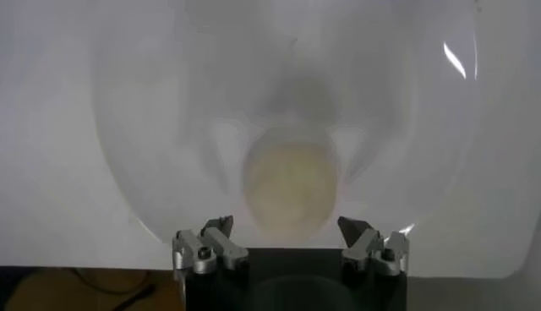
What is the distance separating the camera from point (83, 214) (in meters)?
0.247

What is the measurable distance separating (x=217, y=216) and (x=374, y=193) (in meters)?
0.157

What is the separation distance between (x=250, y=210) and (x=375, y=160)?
0.427 feet

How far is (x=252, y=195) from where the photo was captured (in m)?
0.264

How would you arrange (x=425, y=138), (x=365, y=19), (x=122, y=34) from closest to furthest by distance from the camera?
1. (x=122, y=34)
2. (x=365, y=19)
3. (x=425, y=138)

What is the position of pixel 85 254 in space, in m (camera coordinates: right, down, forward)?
(-0.174, 0.089, 0.257)

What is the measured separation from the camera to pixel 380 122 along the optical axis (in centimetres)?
26.4

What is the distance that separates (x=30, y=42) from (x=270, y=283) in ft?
0.817

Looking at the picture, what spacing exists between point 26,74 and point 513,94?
0.441m

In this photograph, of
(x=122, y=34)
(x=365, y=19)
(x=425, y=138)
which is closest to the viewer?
(x=122, y=34)

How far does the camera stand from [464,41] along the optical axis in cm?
26.3

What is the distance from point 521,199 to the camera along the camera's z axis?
31.2 centimetres

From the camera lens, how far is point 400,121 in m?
0.266

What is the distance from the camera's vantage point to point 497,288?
370 millimetres

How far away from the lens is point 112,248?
0.259m

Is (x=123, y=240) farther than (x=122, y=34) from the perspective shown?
Yes

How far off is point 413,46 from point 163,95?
222 mm

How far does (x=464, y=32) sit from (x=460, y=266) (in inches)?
9.96

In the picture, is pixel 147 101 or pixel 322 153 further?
pixel 322 153

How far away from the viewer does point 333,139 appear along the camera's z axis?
263mm

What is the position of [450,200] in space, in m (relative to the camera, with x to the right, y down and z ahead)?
(0.190, 0.045, 0.298)

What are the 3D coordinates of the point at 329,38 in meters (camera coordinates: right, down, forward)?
(0.048, -0.104, 0.241)
